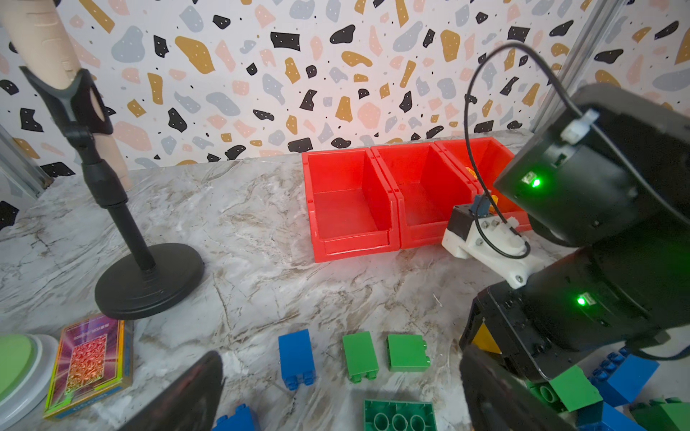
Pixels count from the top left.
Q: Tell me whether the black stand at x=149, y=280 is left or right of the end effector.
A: left
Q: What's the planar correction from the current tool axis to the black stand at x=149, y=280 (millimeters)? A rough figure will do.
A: left: 228mm; down: 96mm
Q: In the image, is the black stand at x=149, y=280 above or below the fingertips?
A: above
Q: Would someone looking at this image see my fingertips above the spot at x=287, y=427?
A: yes
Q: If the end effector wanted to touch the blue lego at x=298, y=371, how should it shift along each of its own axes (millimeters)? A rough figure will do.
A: left: 38mm; down: 130mm; forward: 88mm
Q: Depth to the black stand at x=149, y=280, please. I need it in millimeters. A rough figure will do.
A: 291mm
